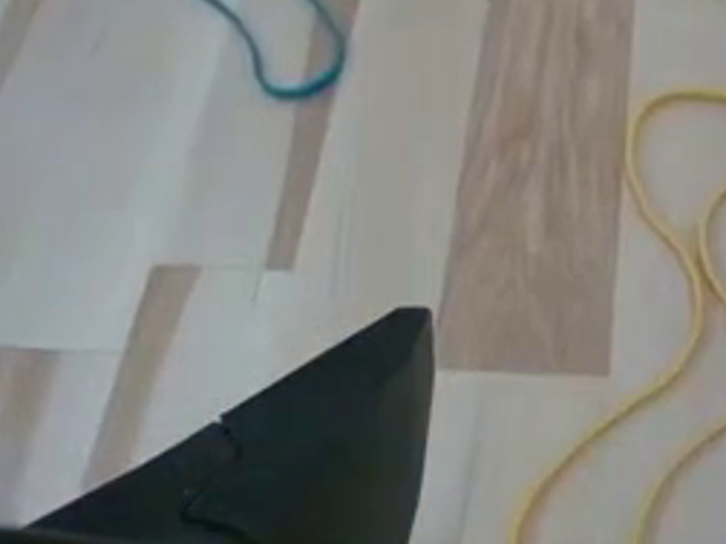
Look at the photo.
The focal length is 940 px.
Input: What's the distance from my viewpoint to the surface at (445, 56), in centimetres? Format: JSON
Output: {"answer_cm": 28.4}
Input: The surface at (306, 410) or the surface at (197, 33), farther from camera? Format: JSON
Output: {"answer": "surface at (197, 33)"}
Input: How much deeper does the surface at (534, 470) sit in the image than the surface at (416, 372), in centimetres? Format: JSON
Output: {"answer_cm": 12.9}
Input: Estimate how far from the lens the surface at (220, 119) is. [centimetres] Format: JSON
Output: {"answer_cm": 30.2}
